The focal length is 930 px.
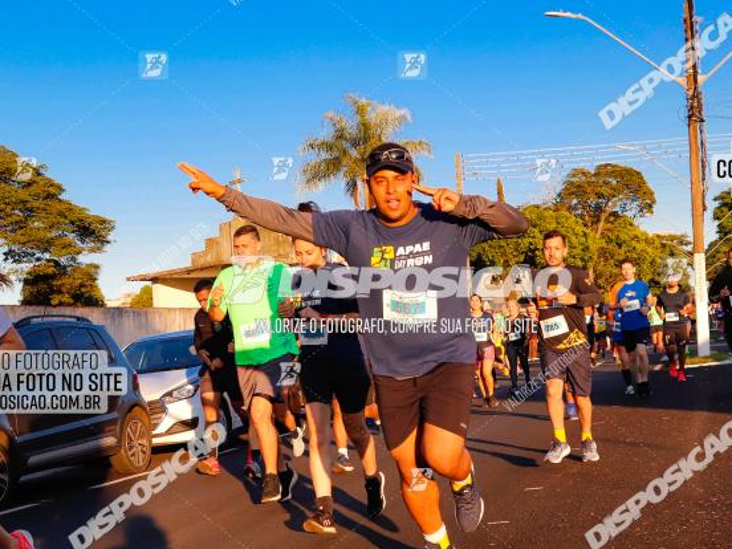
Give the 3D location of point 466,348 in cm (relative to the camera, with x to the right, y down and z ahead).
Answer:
(52, 38, 480)

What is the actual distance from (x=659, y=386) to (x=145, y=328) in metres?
20.7

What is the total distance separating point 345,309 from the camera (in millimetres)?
6256

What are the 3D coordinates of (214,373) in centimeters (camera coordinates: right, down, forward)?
(-158, 103, 970)

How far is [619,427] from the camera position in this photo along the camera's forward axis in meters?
10.4

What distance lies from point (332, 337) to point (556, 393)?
9.42ft

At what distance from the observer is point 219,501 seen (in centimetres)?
775

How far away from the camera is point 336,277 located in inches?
246

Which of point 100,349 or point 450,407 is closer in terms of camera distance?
point 450,407

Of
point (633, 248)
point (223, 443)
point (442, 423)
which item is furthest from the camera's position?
point (633, 248)

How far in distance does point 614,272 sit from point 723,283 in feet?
169

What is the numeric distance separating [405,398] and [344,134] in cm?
3520

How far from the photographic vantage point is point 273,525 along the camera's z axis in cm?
652

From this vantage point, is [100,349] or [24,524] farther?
[100,349]

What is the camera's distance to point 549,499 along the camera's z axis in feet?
22.0

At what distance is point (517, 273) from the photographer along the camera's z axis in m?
51.3

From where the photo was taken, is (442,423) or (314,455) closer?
(442,423)

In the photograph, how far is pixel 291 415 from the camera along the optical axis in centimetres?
797

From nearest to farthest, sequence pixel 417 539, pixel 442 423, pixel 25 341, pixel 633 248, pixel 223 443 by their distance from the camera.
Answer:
pixel 442 423
pixel 417 539
pixel 25 341
pixel 223 443
pixel 633 248

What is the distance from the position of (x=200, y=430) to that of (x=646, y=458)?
561 cm

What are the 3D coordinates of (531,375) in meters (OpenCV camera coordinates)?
(4.33, 2.66, 24.03)

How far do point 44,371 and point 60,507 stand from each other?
4.73 feet

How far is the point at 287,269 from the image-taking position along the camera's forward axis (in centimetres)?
768
